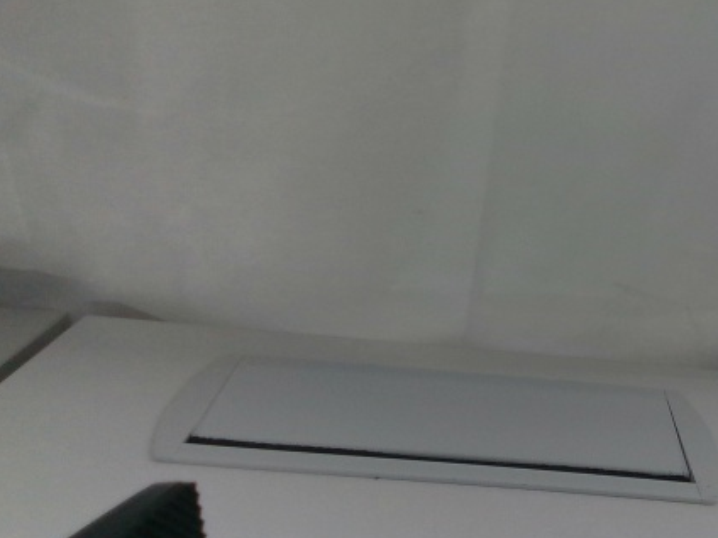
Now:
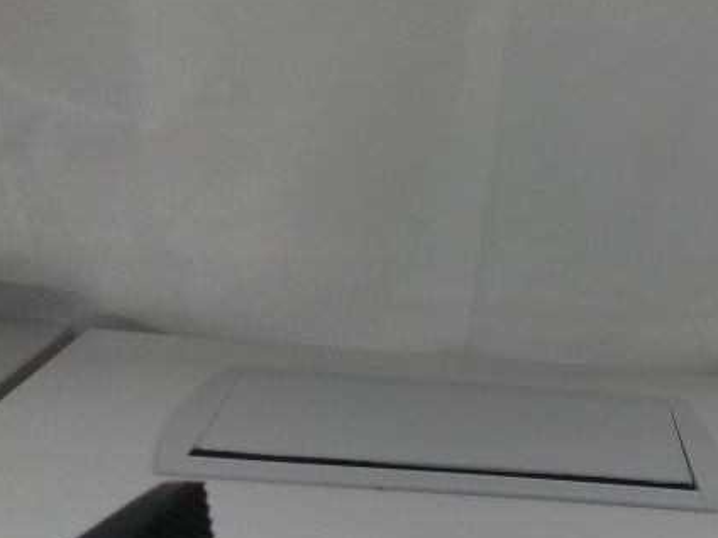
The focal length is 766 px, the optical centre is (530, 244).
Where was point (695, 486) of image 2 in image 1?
[691, 478]
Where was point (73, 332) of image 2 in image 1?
[70, 318]
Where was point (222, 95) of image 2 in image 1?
[221, 82]
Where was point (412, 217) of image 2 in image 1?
[411, 207]
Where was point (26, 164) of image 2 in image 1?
[23, 150]
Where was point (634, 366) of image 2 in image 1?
[632, 358]
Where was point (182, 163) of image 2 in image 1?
[180, 149]
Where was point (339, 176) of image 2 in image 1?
[338, 165]
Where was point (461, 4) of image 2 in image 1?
out of view
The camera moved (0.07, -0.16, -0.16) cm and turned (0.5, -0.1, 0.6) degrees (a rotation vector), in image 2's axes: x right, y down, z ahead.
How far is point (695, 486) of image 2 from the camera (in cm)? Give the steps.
Same point in image 1: (691, 478)
Lens distortion: small
Without the rotation = (691, 478) rotated by (-0.5, 0.1, -0.6) degrees = (695, 484)
Disparity in y = 484 − 486 = -2 px, too small to triangulate
Depth by eye ≈ 46.0 cm
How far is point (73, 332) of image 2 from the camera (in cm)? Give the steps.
Same point in image 1: (70, 318)
Lens distortion: small
Without the rotation = (70, 318) rotated by (-0.5, 0.1, -0.6) degrees = (72, 329)
Disparity in y = 329 − 332 = -3 px, too small to triangulate
Depth by eye ≈ 58.1 cm
